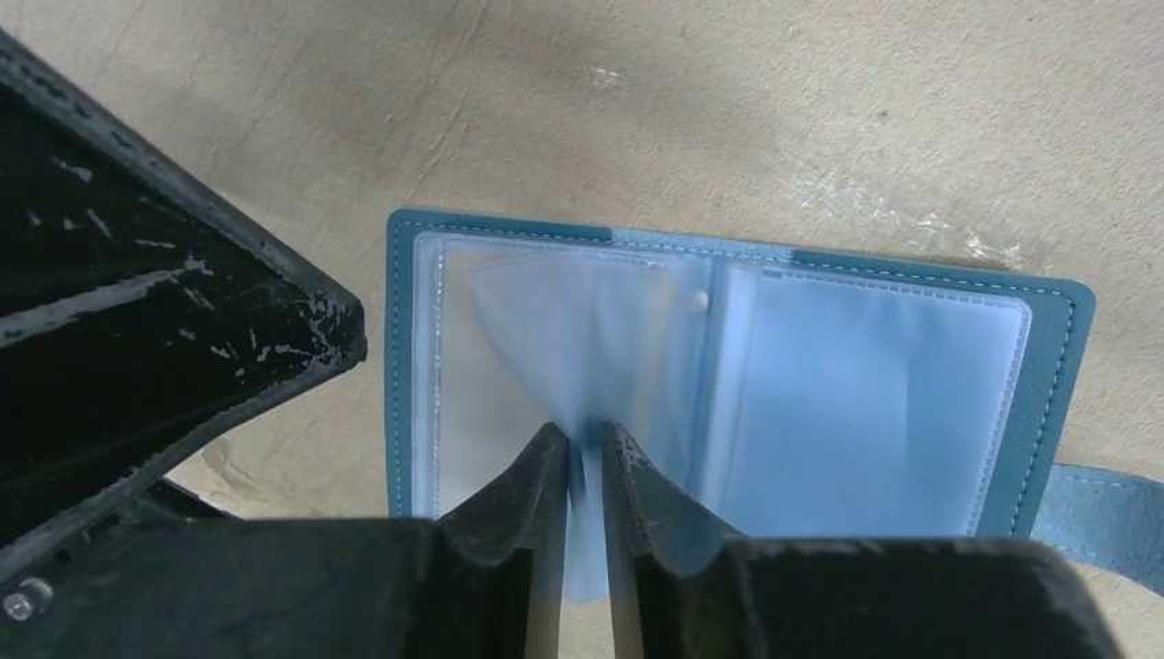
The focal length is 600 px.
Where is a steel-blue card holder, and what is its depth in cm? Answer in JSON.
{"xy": [842, 391], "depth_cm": 13.9}
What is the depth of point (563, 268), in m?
0.145
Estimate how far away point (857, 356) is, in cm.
13.7
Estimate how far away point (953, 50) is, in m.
0.125
